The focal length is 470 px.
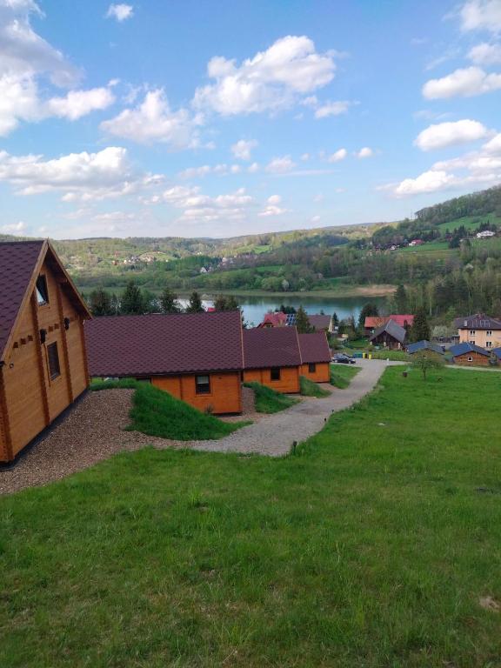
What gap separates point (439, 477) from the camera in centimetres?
1147

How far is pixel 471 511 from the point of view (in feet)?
28.2

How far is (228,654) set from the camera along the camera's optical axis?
4508mm

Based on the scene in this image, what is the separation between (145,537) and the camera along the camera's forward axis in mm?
7004

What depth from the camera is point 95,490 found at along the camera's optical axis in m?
9.25

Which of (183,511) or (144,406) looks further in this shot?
(144,406)

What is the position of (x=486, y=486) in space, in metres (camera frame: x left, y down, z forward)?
(-5.49, 3.55, 10.88)

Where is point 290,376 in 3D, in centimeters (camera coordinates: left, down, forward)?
(-269, 280, 3108)

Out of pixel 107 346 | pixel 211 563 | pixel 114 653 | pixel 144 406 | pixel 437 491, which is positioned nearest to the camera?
pixel 114 653

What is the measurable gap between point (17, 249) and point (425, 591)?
1297cm

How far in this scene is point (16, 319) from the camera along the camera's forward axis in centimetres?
1127

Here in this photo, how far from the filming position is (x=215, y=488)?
31.9 feet

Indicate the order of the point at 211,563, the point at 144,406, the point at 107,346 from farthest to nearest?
the point at 107,346 → the point at 144,406 → the point at 211,563

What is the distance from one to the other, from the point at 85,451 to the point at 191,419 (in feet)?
16.3

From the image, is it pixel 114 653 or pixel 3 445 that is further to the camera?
pixel 3 445

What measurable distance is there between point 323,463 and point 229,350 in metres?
11.5

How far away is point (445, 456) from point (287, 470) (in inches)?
209

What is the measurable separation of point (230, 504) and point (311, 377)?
92.9ft

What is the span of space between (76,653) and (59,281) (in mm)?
13008

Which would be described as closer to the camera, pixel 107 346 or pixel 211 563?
pixel 211 563

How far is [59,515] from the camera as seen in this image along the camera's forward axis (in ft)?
26.1

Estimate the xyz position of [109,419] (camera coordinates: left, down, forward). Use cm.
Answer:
(464, 281, 1534)

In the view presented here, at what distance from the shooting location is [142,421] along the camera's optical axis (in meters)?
15.6
